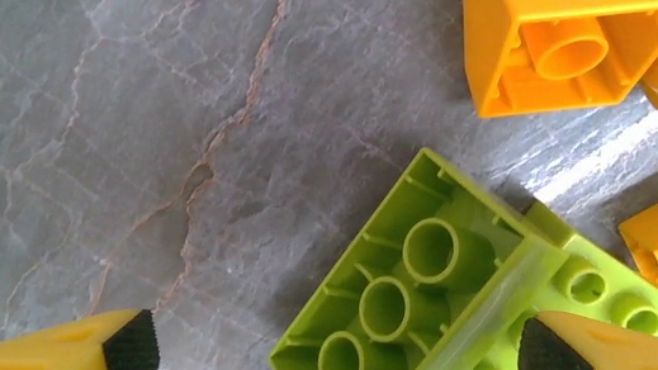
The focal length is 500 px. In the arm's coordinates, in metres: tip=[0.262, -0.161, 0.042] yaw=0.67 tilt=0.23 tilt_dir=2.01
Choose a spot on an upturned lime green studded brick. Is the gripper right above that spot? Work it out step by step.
Upturned lime green studded brick: pixel (389, 314)
Spot straight below the gripper: (334, 280)
Gap right in the image ≈ 0.013 m
Gap up in the image ≈ -0.004 m
Image right, in the arm's axes = (cos(yaw), sin(yaw)) = (cos(0.67), sin(0.67)) = (0.784, 0.621)
Image up, in the arm's axes = (-sin(yaw), cos(yaw)) = (-0.621, 0.784)
Move = gap right × image right + gap up × image up = 0.013 × (0.784, 0.621) + (-0.004) × (-0.621, 0.784) = (0.013, 0.005) m
New position = tip + move = (0.262, -0.161) + (0.013, 0.005) = (0.275, -0.156) m
Length of the move = √(0.013² + 0.005²) = 0.014 m
Lined up (within 0.02 m)? 0.014 < 0.02, so yes
